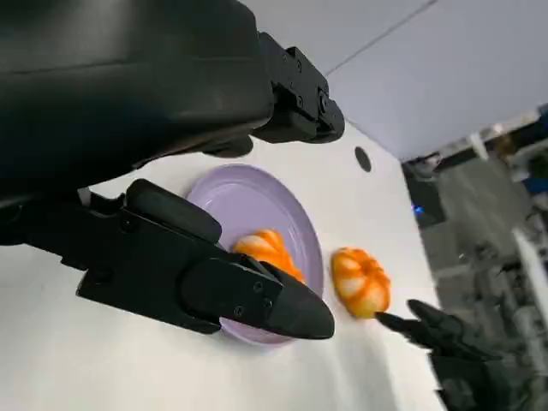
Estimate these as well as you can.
**Compute the depth of point (344, 367) in camera coordinates.
[1] 223mm
[2] 416mm**
[2] 416mm

**Estimate how far point (362, 212) lies from point (261, 147) in the physical scene.
[1] 231mm
[2] 424mm**
[1] 231mm

**Check if point (215, 207) is closer to camera than point (261, 147).
[1] Yes
[2] No**
[1] Yes

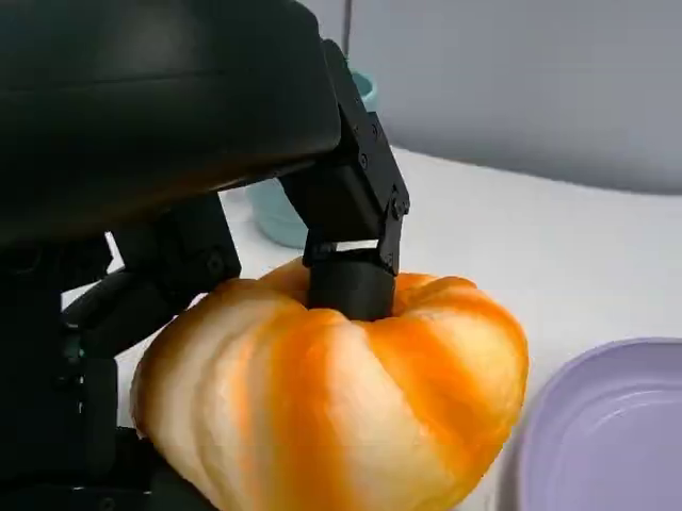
**Compute the depth of point (422, 93) in camera coordinates.
[1] 587mm
[2] 359mm**
[2] 359mm

**Estimate how far point (410, 69) lies from point (607, 184) in the physical scene.
[1] 359mm
[2] 194mm
[3] 105mm**
[2] 194mm

**Check if point (465, 167) is closer to camera than point (616, 459).
[1] Yes
[2] No**
[2] No

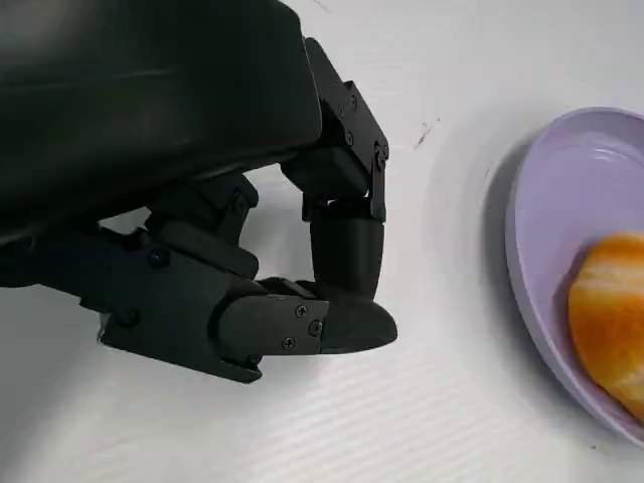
**Compute the depth of point (467, 96) in camera coordinates.
[1] 237mm
[2] 114mm**
[1] 237mm

**Estimate how far point (26, 308) lies from point (417, 114) in the physical scene.
[1] 205mm
[2] 305mm**
[1] 205mm

**Check if point (417, 114) is closer to camera than point (561, 84).
[1] Yes
[2] No**
[1] Yes

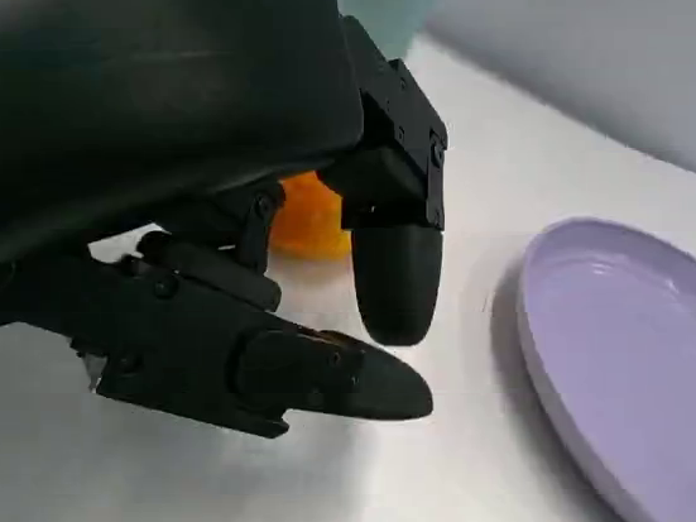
**Compute the depth of point (588, 199) in camera coordinates.
[1] 327mm
[2] 715mm**
[1] 327mm

**Estimate how far point (588, 199) lies from point (643, 416) in the physical scene.
[1] 110mm
[2] 161mm
[3] 74mm**
[2] 161mm

**Check if point (567, 387) is closer to camera than point (173, 427).
[1] No
[2] Yes**
[1] No

